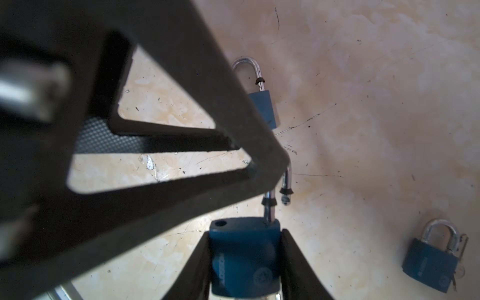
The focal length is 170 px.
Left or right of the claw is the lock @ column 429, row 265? My answer: right.
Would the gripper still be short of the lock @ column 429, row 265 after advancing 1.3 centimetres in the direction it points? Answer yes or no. yes
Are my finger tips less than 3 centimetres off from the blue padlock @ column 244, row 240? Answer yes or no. yes
